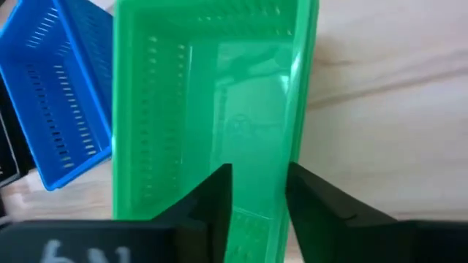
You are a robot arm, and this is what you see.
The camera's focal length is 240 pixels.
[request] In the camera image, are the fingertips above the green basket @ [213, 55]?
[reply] No.
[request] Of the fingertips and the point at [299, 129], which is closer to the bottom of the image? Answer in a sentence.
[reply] The fingertips are closer to the bottom edge than the point at [299, 129].
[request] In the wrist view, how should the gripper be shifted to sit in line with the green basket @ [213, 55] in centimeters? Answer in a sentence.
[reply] Move the gripper 2.7 centimetres left and 4.8 centimetres up.
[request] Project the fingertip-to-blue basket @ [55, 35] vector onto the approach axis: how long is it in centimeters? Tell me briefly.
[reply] 15.9 centimetres forward.
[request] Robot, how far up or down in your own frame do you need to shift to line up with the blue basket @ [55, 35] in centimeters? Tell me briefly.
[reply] 6.5 centimetres up in the wrist view.
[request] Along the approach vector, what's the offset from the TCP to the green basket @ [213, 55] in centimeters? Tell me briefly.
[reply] Roughly 8.2 centimetres ahead of the tips.
